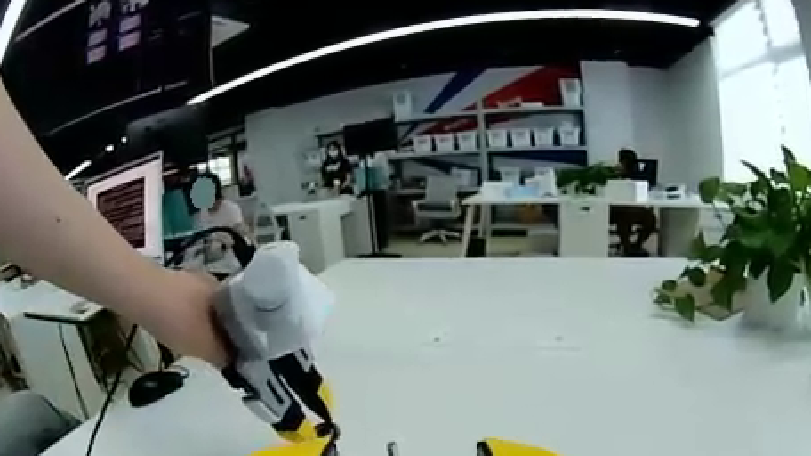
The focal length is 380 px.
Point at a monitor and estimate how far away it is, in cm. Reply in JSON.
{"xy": [367, 138], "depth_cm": 428.9}
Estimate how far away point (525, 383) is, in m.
0.511
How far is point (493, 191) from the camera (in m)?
3.493
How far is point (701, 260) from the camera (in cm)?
60.1
